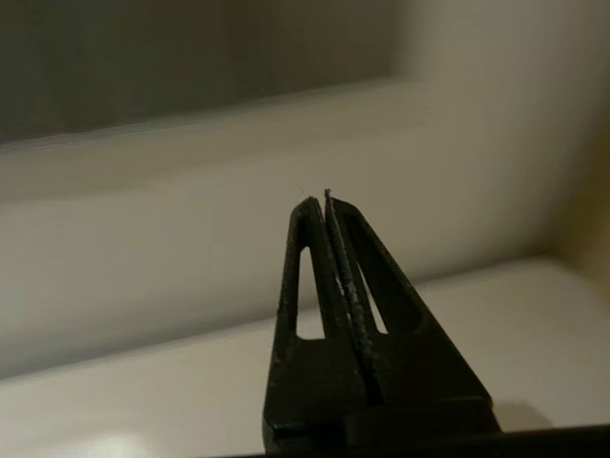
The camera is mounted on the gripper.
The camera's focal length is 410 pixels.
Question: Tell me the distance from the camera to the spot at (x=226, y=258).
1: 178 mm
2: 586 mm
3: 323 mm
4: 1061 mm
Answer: 3

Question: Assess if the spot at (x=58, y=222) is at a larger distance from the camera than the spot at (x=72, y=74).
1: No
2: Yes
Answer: 2

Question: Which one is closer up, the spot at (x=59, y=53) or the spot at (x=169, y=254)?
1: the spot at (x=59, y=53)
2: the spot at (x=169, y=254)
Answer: 1

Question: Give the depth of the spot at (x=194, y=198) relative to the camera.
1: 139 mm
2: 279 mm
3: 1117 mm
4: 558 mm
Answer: 2

